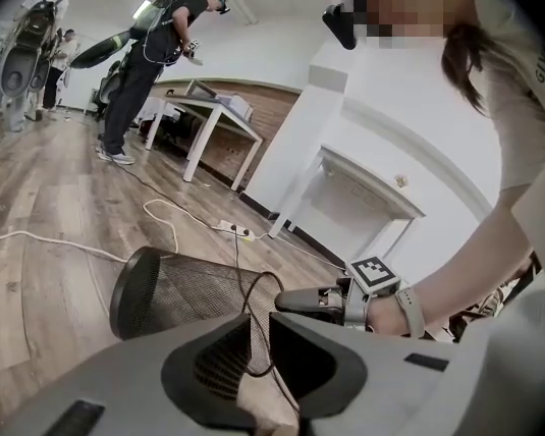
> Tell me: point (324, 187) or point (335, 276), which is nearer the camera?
point (335, 276)
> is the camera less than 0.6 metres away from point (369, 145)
no
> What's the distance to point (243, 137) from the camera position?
1.96 metres
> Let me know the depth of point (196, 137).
2.27 metres
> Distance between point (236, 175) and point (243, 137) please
0.54 metres
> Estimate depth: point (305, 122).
1.46 metres
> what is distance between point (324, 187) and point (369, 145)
0.64 metres
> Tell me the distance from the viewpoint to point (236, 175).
2.00 metres
